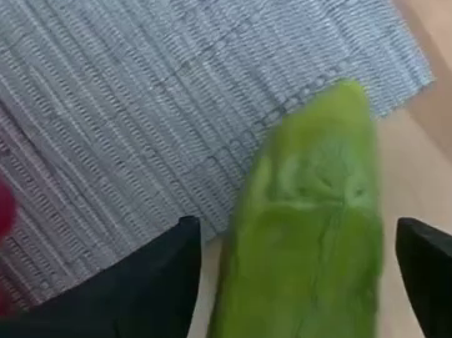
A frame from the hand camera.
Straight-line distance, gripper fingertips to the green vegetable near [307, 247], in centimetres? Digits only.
1.5
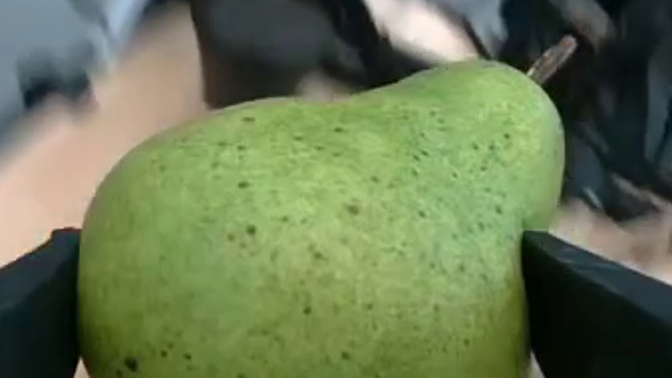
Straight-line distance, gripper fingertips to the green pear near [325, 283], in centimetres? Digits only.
2.5
